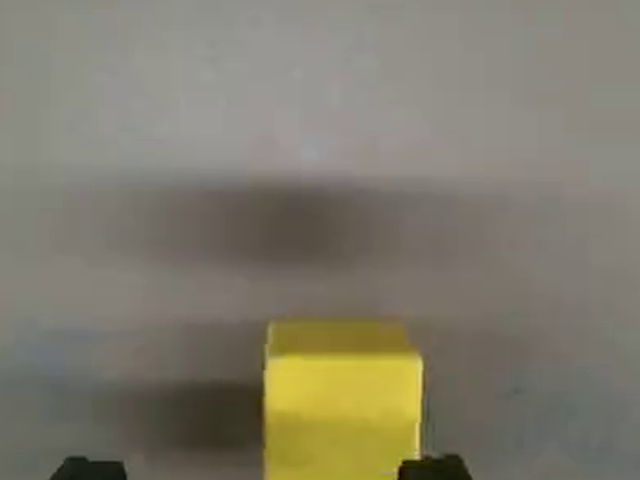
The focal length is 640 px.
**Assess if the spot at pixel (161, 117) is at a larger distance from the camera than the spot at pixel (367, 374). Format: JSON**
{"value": true}

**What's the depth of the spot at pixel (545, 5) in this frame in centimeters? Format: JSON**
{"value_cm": 23.7}

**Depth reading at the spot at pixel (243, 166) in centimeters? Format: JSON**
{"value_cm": 23.6}

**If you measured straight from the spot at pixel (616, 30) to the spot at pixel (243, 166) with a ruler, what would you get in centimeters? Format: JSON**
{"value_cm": 14.7}

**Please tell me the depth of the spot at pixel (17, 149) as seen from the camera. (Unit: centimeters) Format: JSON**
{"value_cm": 23.0}

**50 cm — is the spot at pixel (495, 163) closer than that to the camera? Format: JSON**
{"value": true}

